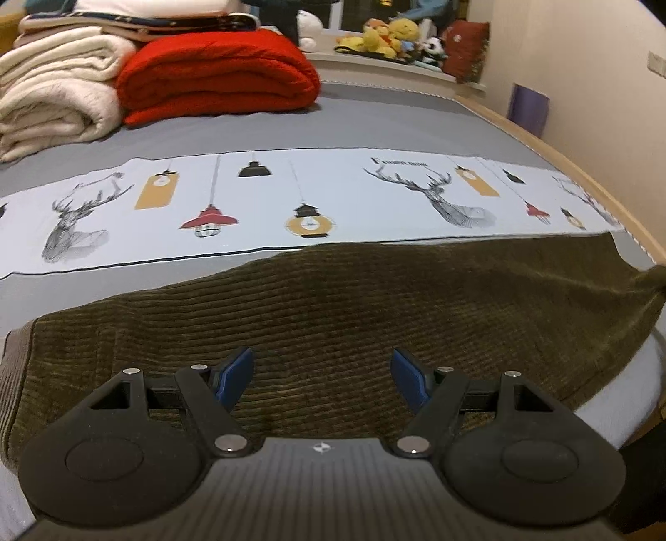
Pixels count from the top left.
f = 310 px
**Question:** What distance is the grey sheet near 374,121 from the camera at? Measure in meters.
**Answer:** 0.815 m.

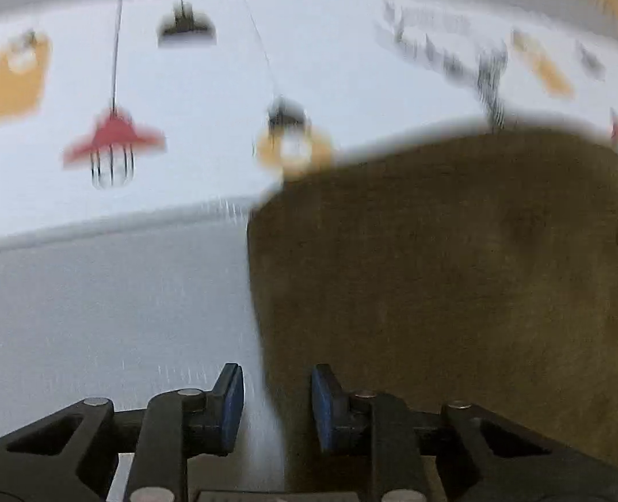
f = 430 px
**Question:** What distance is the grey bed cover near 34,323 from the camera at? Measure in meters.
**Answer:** 0.215 m.

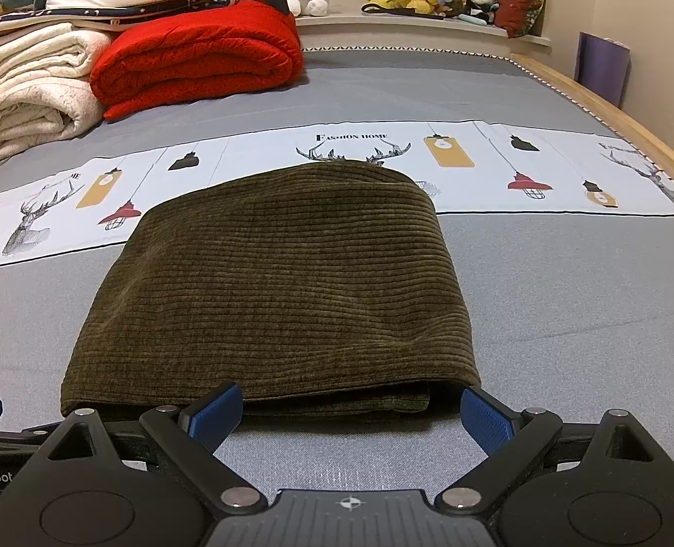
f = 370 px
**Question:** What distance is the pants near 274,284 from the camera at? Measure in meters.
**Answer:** 0.286 m.

